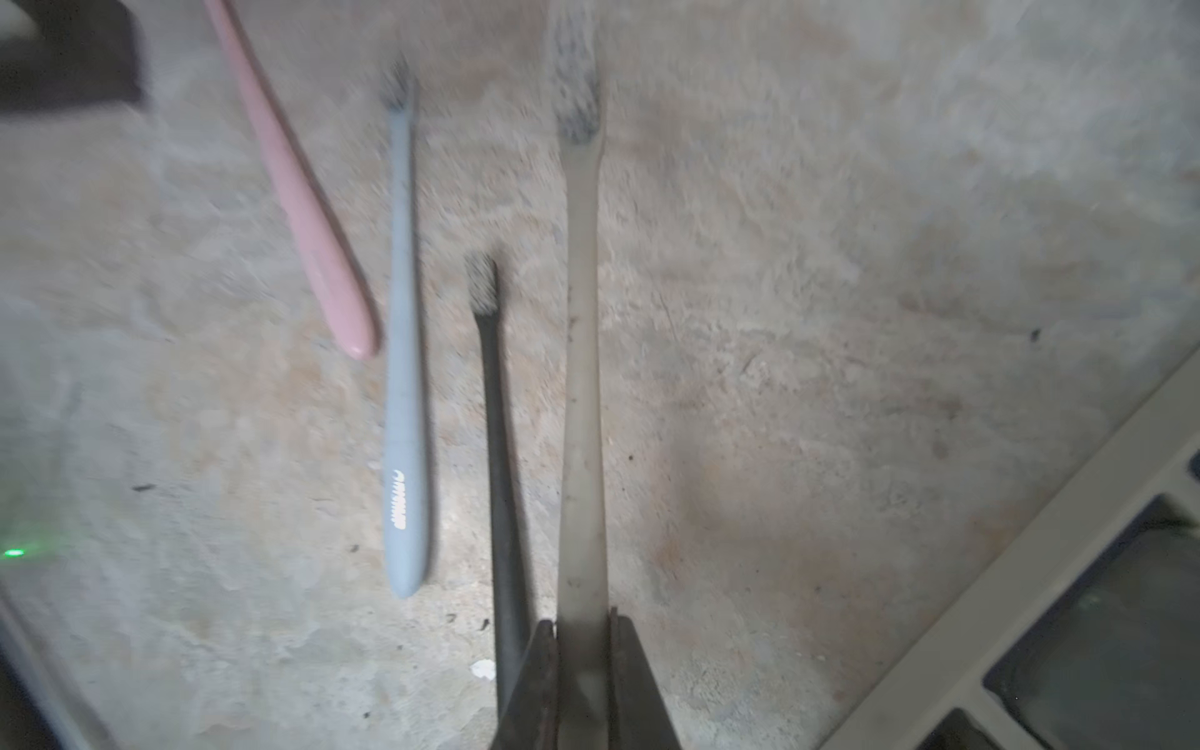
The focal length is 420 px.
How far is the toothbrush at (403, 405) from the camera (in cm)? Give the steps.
Real span ≈ 19.4 cm
Opposite edges: (396, 65), (408, 595)
Apparent span = √((408 − 396)² + (595 − 65)²) = 530 px
Depth = focal length × real span ÷ apparent span = 420 × 19.4 ÷ 530 = 15.4 cm
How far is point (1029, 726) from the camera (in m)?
0.113
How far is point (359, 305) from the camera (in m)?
0.162
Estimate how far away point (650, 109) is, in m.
0.160
